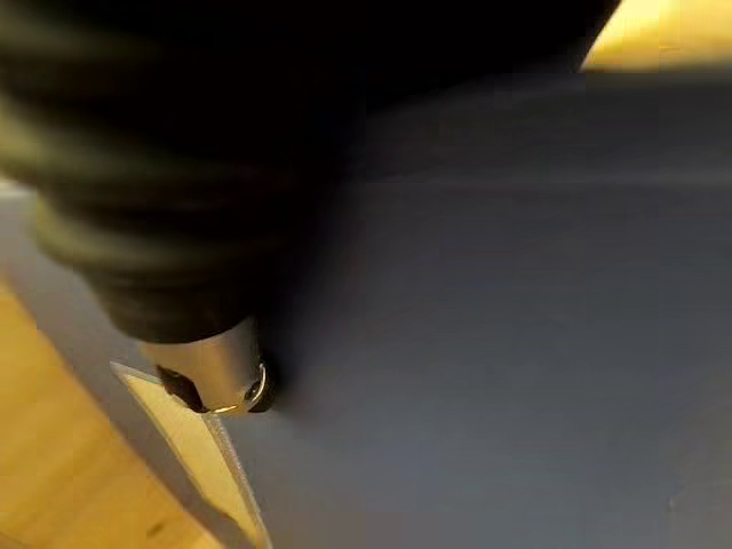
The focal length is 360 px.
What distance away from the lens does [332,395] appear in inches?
4.13

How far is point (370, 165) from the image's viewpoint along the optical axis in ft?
0.224

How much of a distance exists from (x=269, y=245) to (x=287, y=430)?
0.282 feet

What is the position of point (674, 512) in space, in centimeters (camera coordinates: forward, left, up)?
(8.3, -7.6, -5.1)

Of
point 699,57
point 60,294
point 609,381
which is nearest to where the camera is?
point 699,57

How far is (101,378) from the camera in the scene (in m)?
0.189

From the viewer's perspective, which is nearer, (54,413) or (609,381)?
(609,381)

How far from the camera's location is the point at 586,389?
73 mm

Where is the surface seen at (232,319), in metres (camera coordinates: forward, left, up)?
(0.074, 0.024, -0.006)

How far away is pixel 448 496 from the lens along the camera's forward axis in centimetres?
12.2

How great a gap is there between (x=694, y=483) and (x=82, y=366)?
0.782 ft

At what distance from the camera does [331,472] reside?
0.129m

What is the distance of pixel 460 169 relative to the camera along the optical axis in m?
0.071

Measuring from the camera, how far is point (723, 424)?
62mm

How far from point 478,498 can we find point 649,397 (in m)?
0.072

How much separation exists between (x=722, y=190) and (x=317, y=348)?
8.1 centimetres

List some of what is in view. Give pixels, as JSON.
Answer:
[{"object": "blue folder", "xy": [493, 343]}]

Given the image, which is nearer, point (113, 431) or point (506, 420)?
point (506, 420)
